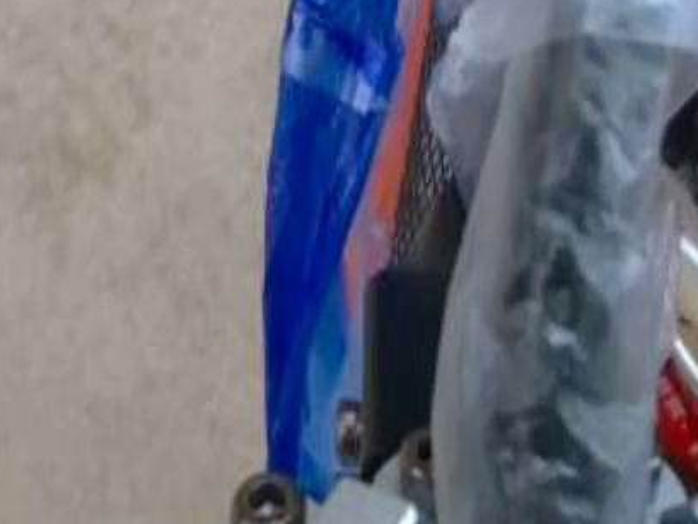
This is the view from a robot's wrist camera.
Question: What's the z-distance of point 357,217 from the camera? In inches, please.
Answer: Maybe 6.0 in.

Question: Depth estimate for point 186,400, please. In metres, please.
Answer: Maybe 0.432 m.

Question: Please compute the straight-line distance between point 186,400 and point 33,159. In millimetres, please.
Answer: I get 118 mm.

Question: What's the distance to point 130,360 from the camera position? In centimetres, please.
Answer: The depth is 42.8 cm.

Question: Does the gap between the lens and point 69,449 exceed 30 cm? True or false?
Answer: True.

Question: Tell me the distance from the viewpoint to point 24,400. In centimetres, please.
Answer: Maybe 41.5 cm.

